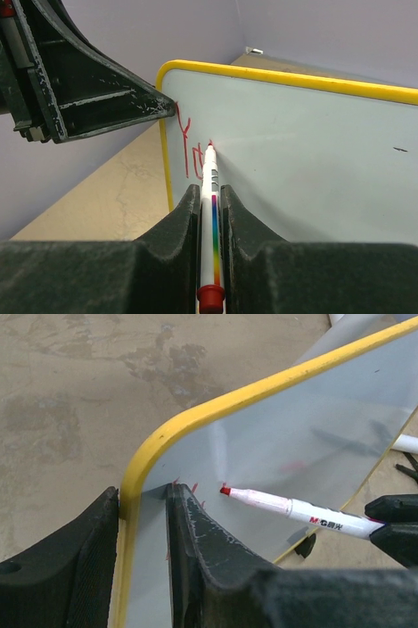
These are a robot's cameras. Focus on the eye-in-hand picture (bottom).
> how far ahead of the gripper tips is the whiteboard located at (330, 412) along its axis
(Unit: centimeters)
7.1 centimeters forward.
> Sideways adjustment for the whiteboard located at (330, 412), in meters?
That's 0.100 meters to the right.
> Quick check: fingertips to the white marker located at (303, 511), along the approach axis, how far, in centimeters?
That'd be 1.0 centimeters.
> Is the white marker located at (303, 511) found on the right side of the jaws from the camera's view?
yes
